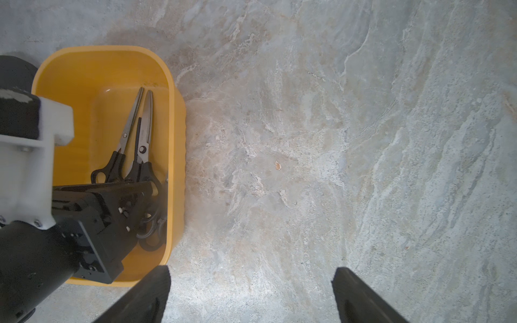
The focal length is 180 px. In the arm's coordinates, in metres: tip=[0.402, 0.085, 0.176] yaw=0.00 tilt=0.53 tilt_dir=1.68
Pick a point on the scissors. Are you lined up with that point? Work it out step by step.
Scissors: at (112, 171)
Going straight down, the gripper lands at: (259, 216)
Error right in the image ≈ -0.211 m
Error up in the image ≈ 0.060 m
Image right, in the arm's axes = (cos(yaw), sin(yaw)) = (cos(0.00), sin(0.00)) = (1.000, 0.000)
Image up, in the arm's axes = (-sin(yaw), cos(yaw)) = (0.000, 1.000)
Move = error right * image right + error up * image up = -0.211 * (1.000, 0.000) + 0.060 * (0.000, 1.000) = (-0.211, 0.060) m
New position = tip + move = (0.402, 0.085) + (-0.211, 0.060) = (0.191, 0.145) m
Distance to move = sqrt((-0.211)^2 + 0.060^2) = 0.219 m
Lined up (within 0.02 m)? 0.219 >= 0.02, so no
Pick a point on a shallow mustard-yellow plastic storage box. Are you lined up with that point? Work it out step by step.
Shallow mustard-yellow plastic storage box: at (90, 77)
Going straight down, the gripper lands at: (259, 216)
Error right in the image ≈ -0.224 m
Error up in the image ≈ 0.175 m
Image right, in the arm's axes = (cos(yaw), sin(yaw)) = (cos(0.00), sin(0.00)) = (1.000, 0.000)
Image up, in the arm's axes = (-sin(yaw), cos(yaw)) = (0.000, 1.000)
Move = error right * image right + error up * image up = -0.224 * (1.000, 0.000) + 0.175 * (0.000, 1.000) = (-0.224, 0.175) m
New position = tip + move = (0.402, 0.085) + (-0.224, 0.175) = (0.178, 0.260) m
Distance to move = sqrt((-0.224)^2 + 0.175^2) = 0.284 m
Lined up (within 0.02 m)? 0.284 >= 0.02, so no
